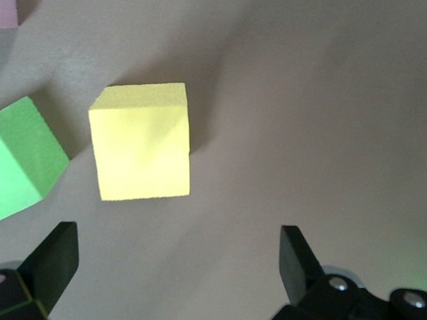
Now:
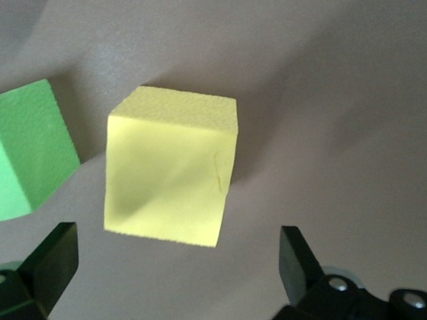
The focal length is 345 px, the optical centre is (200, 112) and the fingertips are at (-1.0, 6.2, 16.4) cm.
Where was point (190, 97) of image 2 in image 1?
[148, 88]
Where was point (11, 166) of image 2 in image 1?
[19, 166]
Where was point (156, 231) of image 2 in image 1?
[142, 193]
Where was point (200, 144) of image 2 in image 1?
[161, 119]
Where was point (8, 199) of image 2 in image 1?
[21, 192]
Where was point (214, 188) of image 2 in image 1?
[179, 150]
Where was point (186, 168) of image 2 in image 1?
[155, 140]
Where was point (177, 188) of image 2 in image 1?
[151, 157]
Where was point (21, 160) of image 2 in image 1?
[25, 161]
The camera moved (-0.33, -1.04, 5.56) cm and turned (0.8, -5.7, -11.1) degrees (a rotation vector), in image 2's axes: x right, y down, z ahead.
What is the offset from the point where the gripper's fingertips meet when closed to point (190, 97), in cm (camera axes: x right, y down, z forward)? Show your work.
In image 1: (148, 88)
Lens distortion: small, but there's too little parallax to triangulate reliably
Depth ≈ 19.9 cm
Right of the camera = (x − centre x) × depth / focal length = (190 − 200) × 19.9 / 345 = -0.6 cm
Down from the camera = (y − centre y) × depth / focal length = (97 − 112) × 19.9 / 345 = -0.9 cm
Offset = (right, down, depth) − fingertips = (-0.6, -0.9, 19.9) − (-1.0, 6.2, 16.4) = (0.4, -7.1, 3.5) cm
Between the fingers? no
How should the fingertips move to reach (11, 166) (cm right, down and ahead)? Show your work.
In image 1: (19, 166)
Lens distortion: small
With the camera's turn undone = (19, 166) rotated by (-0.8, 5.7, 11.1) degrees = (53, 137)
Shift in x = 53 − 11 = 42 px
Pixels from centre = 53 − 200 = -147 px
Depth = (focal length × move right − pixels from centre × move ahead) / shift = (345 × (-0.33) − (-147) × 5.56) / 42 = (-113.85 − (-817.32)) / 42 = 703.47 / 42 = 16.7 cm
Right of the camera = (x − centre x) × depth / focal length = (11 − 200) × 16.7 / 345 = -9.1 cm
Down from the camera = (y − centre y) × depth / focal length = (166 − 112) × 16.7 / 345 = 2.6 cm
Offset = (right, down, depth) − fingertips = (-9.1, 2.6, 16.7) − (-1.0, 6.2, 16.4) = (-8.1, -3.6, 0.3) cm
Between the fingers? no
